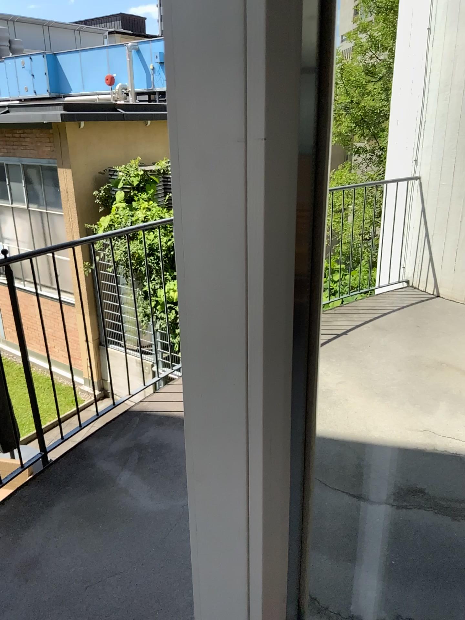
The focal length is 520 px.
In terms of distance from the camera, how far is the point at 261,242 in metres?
0.33

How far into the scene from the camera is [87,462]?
249cm

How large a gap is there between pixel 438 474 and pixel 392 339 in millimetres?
1435

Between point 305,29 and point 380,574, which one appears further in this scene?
point 380,574

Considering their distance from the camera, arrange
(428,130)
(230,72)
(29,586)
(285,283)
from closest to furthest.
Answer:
(230,72) → (285,283) → (428,130) → (29,586)

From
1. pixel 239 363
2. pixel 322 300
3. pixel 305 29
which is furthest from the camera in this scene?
pixel 322 300

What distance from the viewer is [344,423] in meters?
1.42

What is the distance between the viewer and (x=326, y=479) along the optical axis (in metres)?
1.55

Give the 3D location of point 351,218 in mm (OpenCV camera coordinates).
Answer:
(293, -209, 1268)

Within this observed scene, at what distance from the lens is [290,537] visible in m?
0.43

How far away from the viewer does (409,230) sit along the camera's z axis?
1132 mm

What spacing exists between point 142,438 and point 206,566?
227 centimetres

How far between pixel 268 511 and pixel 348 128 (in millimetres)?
1008

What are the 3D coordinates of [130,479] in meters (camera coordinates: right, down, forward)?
(-0.46, 0.80, 2.36)

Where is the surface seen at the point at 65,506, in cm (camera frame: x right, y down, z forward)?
(-71, 86, 220)

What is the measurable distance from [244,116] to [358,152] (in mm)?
990

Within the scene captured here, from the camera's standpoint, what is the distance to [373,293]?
1263mm

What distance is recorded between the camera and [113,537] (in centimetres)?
204

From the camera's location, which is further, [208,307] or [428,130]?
[428,130]

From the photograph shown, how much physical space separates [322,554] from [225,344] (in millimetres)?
1520

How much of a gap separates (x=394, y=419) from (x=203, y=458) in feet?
2.82

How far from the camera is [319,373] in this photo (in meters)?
1.46

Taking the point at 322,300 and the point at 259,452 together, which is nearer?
the point at 259,452
